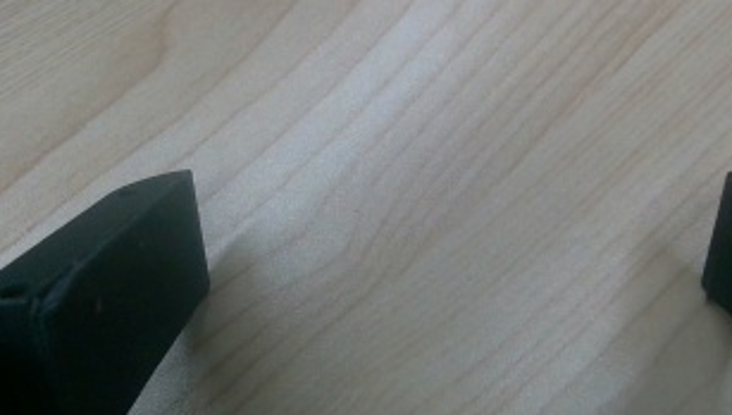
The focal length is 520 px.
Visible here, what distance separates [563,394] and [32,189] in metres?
0.13

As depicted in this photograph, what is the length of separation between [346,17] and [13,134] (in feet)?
0.29

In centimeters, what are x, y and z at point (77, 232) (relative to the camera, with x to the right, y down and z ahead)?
(-3.8, 0.3, 7.2)

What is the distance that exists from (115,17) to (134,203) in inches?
3.78

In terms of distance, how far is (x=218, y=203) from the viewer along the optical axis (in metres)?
0.12

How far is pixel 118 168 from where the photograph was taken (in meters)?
0.13

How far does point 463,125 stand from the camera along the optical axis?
128 millimetres

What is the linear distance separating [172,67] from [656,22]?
13.3cm

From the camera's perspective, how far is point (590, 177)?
0.12 meters

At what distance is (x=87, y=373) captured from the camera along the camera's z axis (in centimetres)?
6.5

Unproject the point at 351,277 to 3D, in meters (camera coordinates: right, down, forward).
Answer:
(-0.003, 0.015, 0.115)

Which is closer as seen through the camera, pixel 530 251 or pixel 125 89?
pixel 530 251

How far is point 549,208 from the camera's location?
11.7 cm

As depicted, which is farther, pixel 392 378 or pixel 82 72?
pixel 82 72

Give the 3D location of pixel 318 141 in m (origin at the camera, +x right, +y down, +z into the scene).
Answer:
(-0.011, -0.016, 0.129)

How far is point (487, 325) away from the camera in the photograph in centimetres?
10.8

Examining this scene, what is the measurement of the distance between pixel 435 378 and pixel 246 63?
0.09 m

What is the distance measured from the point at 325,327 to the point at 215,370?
24mm

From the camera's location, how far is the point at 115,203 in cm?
8.0

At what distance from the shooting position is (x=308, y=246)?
0.12 metres
